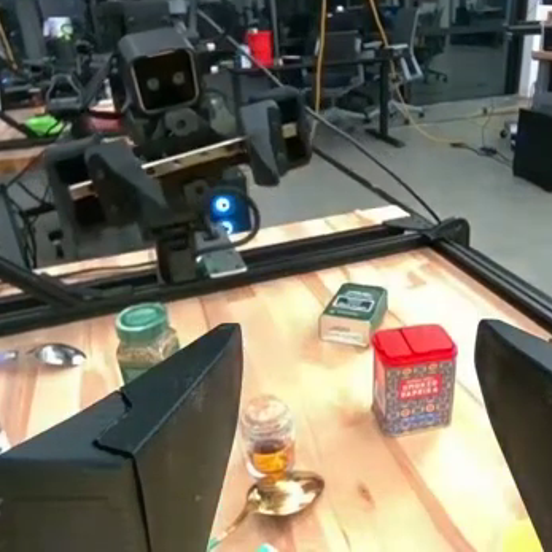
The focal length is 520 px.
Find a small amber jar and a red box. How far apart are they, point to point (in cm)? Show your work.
Small amber jar: at (266, 419), depth ≈ 39.2 cm
Red box: at (414, 350), depth ≈ 42.0 cm
Offset across the image ≈ 12.6 cm
Depth offset = 42.0 - 39.2 = 2.8 cm
Total distance = √(offset across the image² + depth offset²) = √(12.6² + 2.8²) = 12.9 cm
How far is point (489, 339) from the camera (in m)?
0.110
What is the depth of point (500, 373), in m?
0.105
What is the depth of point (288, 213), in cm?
322.2
